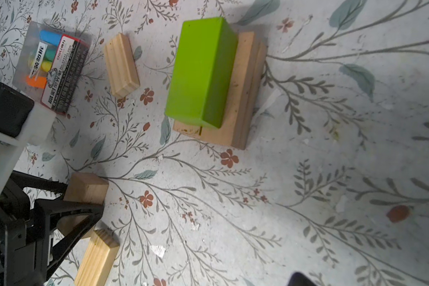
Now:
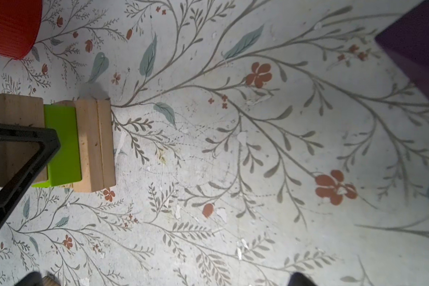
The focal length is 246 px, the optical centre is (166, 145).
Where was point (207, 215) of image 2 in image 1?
[395, 219]
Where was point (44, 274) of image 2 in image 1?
[99, 226]
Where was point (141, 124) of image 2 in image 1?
[312, 86]
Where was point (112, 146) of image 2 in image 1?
[254, 103]
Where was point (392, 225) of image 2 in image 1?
out of view
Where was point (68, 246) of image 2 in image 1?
[145, 204]
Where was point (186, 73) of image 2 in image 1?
[413, 35]
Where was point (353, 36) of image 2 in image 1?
out of view
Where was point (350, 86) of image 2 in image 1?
out of view
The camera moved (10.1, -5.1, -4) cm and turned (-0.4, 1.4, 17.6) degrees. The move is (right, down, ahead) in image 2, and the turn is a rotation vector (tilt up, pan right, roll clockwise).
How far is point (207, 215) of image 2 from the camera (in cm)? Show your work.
In image 1: (395, 219)
Lens distortion: small, but non-square pixels can throw off triangulation
Depth by eye ~ 18.1 cm
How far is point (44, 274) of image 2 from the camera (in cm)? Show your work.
In image 1: (99, 226)
Lens distortion: small, but non-square pixels can throw off triangulation
Depth by eye ~ 30.5 cm
